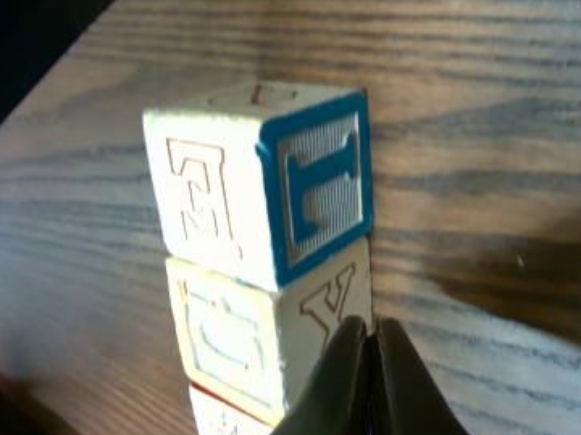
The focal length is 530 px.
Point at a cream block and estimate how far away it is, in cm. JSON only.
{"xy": [260, 149], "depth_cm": 8.1}
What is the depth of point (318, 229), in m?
0.095
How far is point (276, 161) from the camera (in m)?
0.084
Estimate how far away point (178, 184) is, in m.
0.093
